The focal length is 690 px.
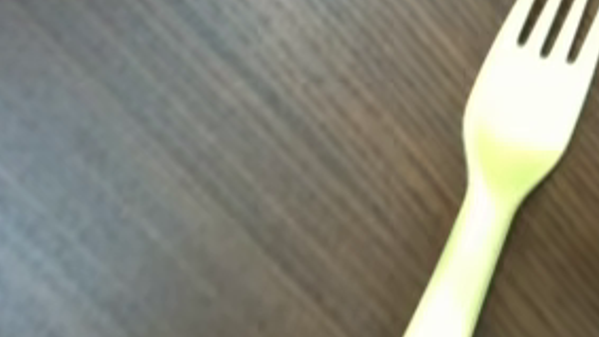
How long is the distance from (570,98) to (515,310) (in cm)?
5.5

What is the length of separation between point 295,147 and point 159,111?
0.035 metres

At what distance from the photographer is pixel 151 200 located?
0.183 m

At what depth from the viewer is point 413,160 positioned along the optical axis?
170mm

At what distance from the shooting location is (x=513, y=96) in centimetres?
15.7

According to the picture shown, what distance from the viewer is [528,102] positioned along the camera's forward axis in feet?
0.514

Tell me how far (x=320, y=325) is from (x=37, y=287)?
0.076 meters

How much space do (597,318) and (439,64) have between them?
0.076 meters

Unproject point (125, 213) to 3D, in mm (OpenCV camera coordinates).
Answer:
(-44, 12, 184)

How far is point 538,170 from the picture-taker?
15.6 centimetres

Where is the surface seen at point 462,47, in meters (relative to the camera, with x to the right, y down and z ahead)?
(0.040, -0.030, 0.166)

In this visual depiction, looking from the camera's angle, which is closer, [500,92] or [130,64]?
[500,92]

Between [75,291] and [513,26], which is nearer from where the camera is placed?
[513,26]

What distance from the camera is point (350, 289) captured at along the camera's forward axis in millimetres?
175

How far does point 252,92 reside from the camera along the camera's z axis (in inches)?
6.92

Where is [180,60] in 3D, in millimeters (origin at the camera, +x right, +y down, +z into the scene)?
(-29, -27, 178)

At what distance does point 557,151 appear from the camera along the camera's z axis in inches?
6.16

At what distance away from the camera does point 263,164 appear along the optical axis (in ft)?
0.579

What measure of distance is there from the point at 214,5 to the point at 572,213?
103 mm

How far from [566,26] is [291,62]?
0.067 meters

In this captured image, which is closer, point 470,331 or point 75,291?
point 470,331
